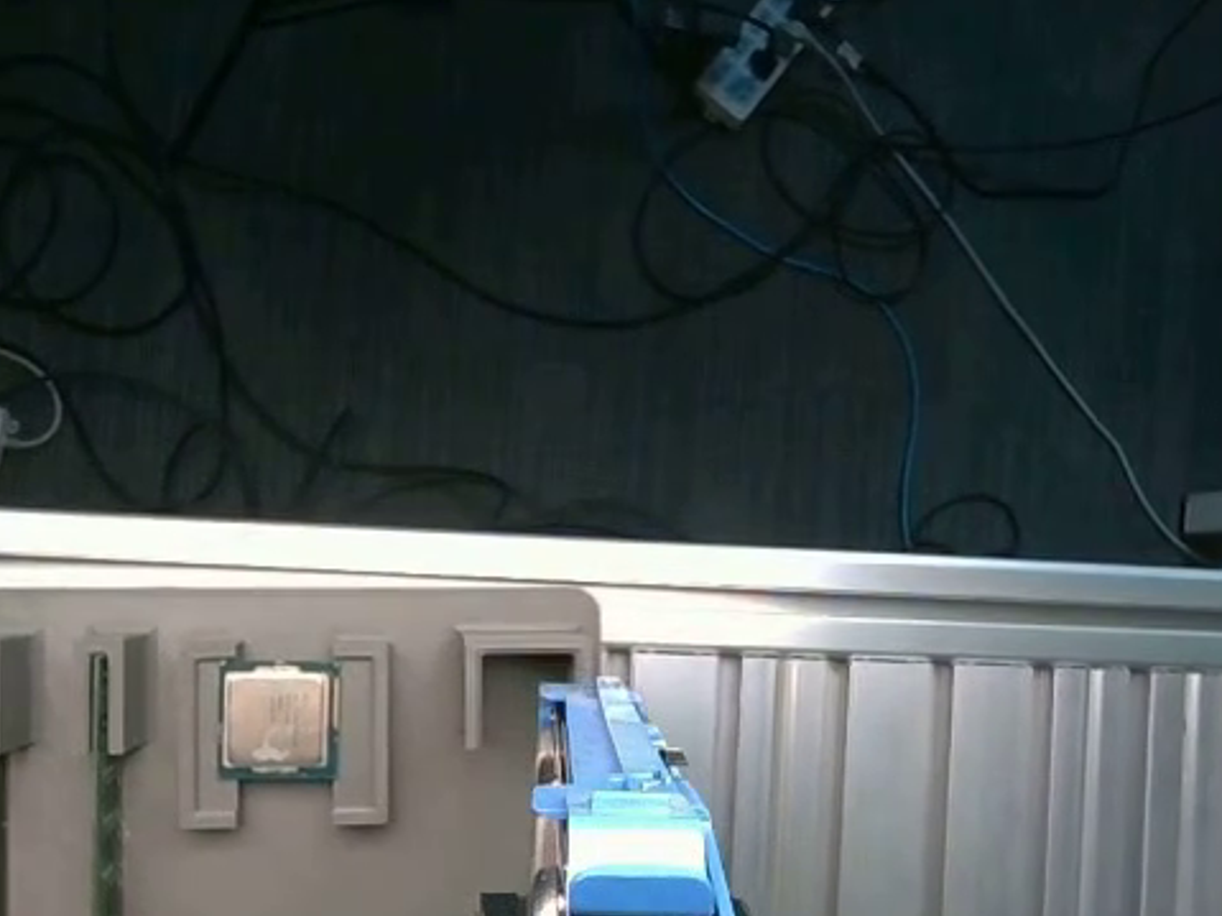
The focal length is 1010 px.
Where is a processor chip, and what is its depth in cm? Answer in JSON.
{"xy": [274, 702], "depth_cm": 32.0}
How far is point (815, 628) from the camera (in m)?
0.361
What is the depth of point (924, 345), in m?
1.258
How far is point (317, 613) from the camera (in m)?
0.334
